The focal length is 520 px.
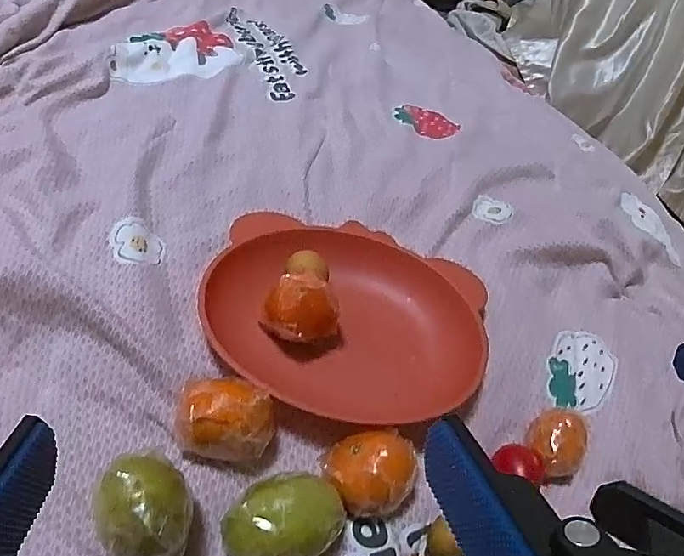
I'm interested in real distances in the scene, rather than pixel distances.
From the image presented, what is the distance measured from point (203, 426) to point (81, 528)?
0.223 feet

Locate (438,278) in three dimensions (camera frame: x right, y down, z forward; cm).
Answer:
(5.9, 0.0, 31.3)

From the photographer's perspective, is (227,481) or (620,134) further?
(620,134)

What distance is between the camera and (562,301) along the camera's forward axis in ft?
1.189

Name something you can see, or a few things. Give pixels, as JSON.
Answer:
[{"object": "red tomato", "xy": [519, 462]}]

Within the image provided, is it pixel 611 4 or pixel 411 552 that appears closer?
pixel 411 552

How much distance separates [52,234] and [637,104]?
5.161 ft

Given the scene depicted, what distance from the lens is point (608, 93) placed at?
1.322 meters

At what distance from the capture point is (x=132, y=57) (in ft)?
1.423

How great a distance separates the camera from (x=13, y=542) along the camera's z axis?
0.244 feet

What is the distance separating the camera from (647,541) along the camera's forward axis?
0.112 meters

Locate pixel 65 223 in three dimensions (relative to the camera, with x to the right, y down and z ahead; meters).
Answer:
(-0.157, -0.033, 0.270)

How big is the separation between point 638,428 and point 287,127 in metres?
0.343

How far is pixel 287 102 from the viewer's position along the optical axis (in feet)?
1.456

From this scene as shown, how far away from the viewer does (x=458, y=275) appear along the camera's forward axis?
0.319 m

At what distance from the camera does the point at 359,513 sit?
216 mm

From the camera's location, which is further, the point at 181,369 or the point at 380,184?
the point at 380,184

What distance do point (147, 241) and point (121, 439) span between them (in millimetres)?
119
